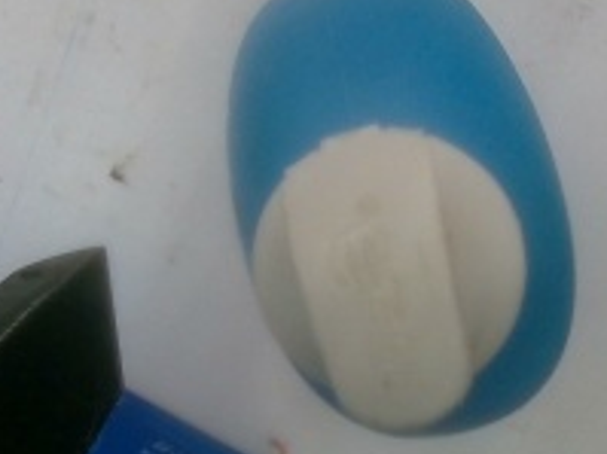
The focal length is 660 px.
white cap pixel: [385, 275]
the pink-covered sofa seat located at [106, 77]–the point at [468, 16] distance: Can't see any pink-covered sofa seat.
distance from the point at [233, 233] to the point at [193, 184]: 2.6 cm.
